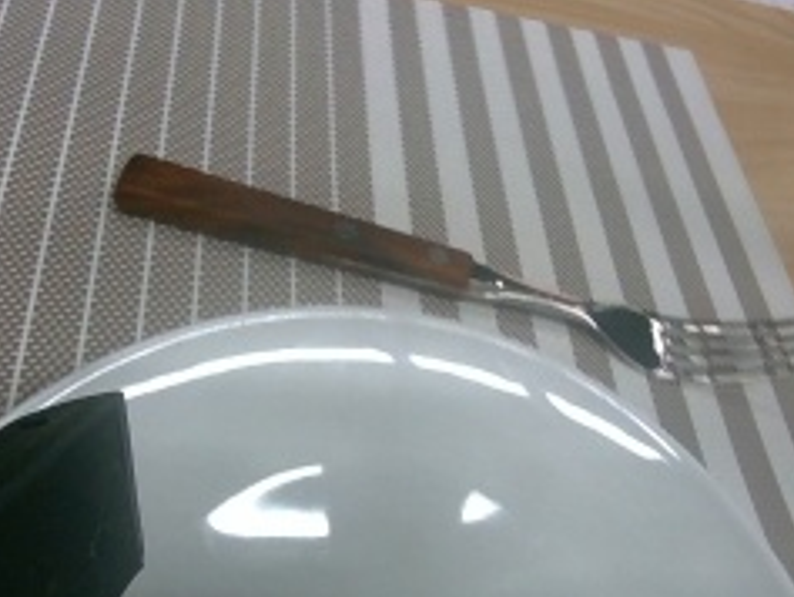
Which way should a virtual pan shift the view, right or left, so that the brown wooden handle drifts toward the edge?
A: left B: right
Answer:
B
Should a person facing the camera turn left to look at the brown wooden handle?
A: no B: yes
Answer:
A
